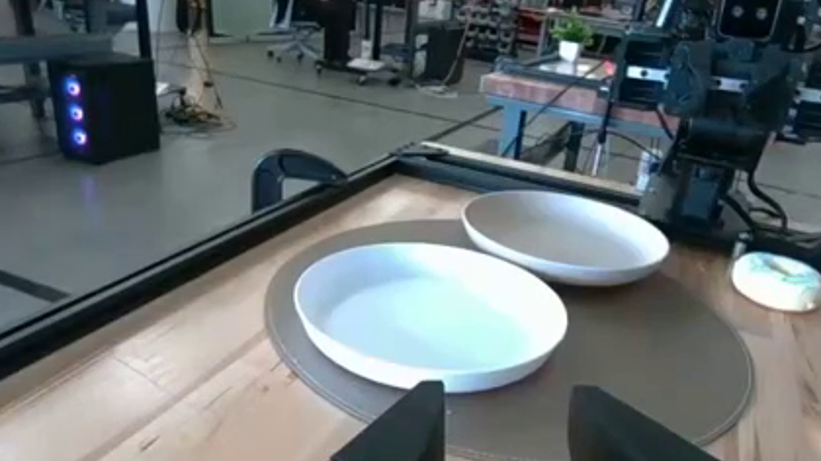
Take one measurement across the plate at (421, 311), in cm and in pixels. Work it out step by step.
Real size ≈ 19.4 cm
Edges: (296, 305), (565, 328)
Size in pixels = sqrt((565 - 296)^2 + (328 - 305)^2) = 270 px
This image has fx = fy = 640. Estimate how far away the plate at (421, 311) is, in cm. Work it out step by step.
Depth = focal length * real size / size in pixels = 640 * 19.4 / 270 = 46.0 cm
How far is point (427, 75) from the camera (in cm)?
488.1
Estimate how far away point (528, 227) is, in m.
0.689
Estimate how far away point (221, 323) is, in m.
0.457
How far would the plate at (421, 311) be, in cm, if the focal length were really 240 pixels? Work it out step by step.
Depth = focal length * real size / size in pixels = 240 * 19.4 / 270 = 17.2 cm
